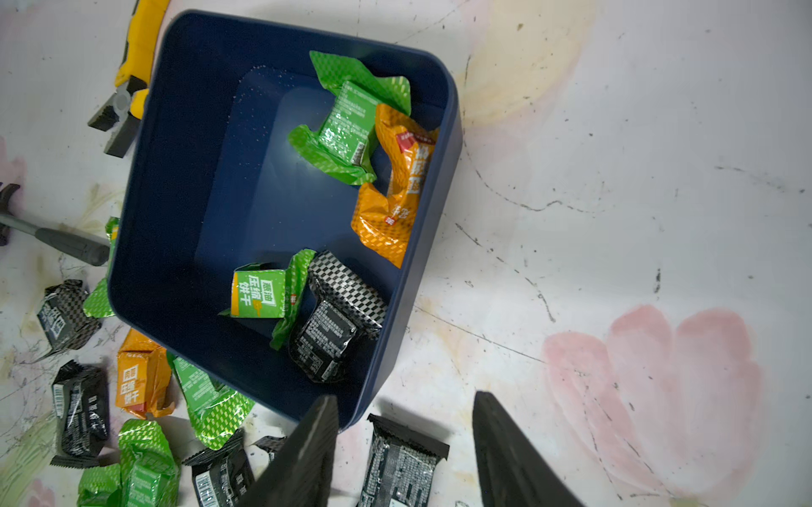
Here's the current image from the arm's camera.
> right shift needed to reach the black cookie packet at <221, 469>?
No.
> Estimate the left/right move needed to align the gripper with the green packet at <336, 148>.
My estimate is 44 millimeters left.
> Depth reading at the black cookie packet at <221, 469>?
214 millimeters or so.
> remaining fingertip advance to the green packet at <336, 148>?
Close to 131 millimeters.
